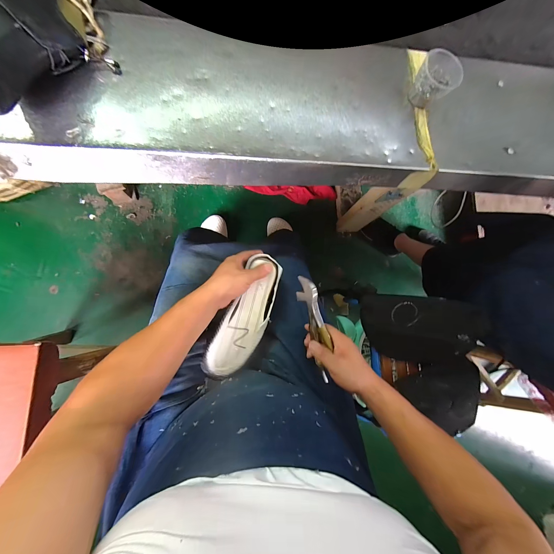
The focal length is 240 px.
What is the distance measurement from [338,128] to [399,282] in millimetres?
885

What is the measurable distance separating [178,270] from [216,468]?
0.346 m

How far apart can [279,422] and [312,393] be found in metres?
0.115

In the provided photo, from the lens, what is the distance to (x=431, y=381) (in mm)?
505

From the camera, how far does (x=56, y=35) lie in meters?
0.289

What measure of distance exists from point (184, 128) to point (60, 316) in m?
1.005

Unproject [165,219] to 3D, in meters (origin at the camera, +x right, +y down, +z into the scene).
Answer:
(-0.478, -0.244, 1.012)

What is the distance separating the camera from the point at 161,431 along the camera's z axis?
0.383 metres

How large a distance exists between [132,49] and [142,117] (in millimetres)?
109

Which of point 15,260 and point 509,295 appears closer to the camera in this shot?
point 509,295

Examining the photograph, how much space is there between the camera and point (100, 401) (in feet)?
0.866

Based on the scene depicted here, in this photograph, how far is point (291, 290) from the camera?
50.4 cm

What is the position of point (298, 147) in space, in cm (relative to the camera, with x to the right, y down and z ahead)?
(3.3, -20.0, 36.5)

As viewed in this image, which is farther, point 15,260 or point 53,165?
point 15,260

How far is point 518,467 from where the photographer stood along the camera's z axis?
1.101 metres

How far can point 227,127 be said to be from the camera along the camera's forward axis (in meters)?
0.359

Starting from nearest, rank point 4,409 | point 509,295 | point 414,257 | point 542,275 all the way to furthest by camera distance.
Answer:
point 4,409 < point 542,275 < point 509,295 < point 414,257

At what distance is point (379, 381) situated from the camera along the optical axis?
36.2 centimetres

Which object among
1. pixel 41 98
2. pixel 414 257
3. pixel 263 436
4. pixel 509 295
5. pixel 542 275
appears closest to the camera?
pixel 263 436

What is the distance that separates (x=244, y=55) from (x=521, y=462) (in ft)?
6.091

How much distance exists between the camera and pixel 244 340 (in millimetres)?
426

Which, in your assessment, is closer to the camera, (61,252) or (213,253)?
(213,253)

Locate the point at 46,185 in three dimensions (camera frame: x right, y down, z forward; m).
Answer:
(-0.945, -0.375, 0.972)
